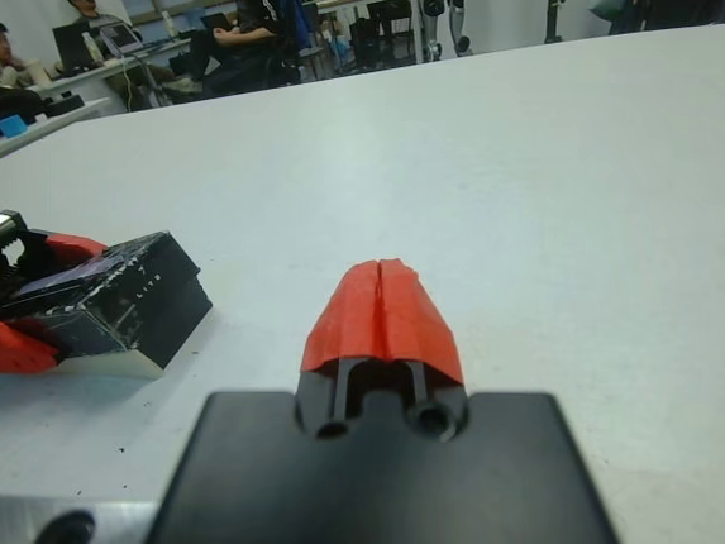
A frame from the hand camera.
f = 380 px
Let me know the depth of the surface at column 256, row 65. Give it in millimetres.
~2078 millimetres

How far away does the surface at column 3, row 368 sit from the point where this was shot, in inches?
~6.6 inches

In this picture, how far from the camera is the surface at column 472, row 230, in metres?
~0.206 metres

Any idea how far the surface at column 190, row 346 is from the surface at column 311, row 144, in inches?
~10.4 inches

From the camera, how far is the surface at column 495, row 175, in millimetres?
~253 millimetres

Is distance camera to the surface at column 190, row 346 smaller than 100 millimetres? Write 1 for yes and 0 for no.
0

